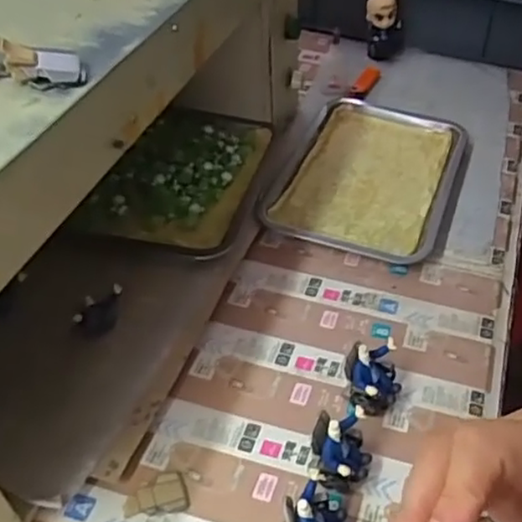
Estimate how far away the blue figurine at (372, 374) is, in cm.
59.0
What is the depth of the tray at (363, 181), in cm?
85.1
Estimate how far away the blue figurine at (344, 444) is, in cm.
53.4
